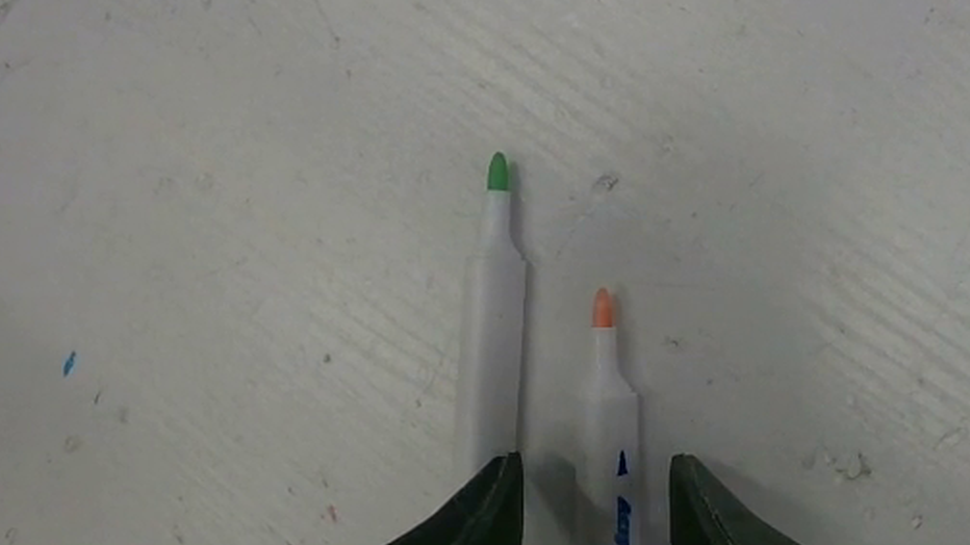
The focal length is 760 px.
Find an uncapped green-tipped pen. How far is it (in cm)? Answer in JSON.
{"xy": [493, 318], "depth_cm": 14.7}
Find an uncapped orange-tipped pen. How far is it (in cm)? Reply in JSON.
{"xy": [612, 501], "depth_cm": 15.1}
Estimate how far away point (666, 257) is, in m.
0.149
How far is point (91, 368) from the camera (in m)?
0.175
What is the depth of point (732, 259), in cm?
14.7
